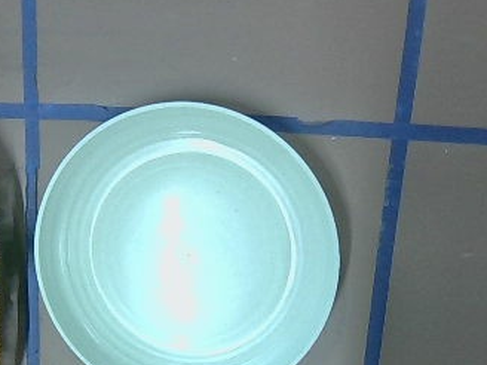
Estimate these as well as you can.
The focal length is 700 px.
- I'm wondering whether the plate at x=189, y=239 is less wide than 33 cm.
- Yes
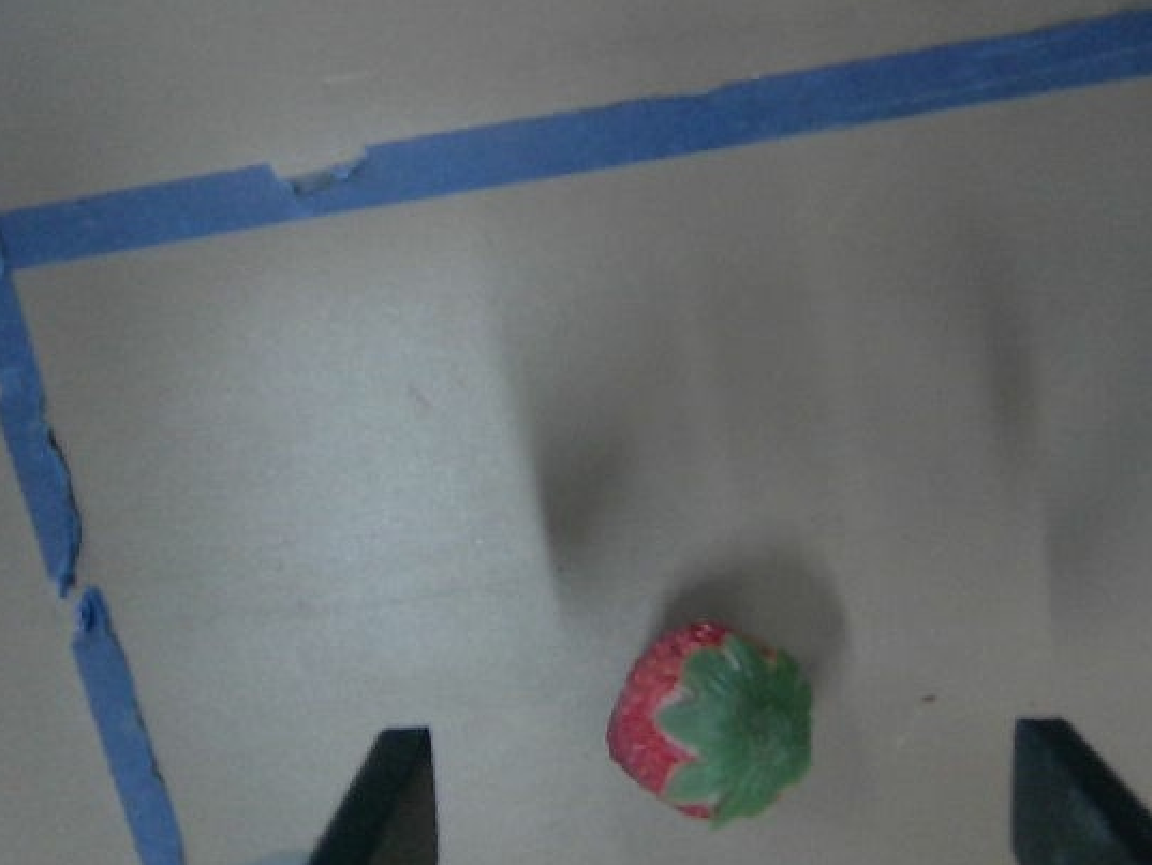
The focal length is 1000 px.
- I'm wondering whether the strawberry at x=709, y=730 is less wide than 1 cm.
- No
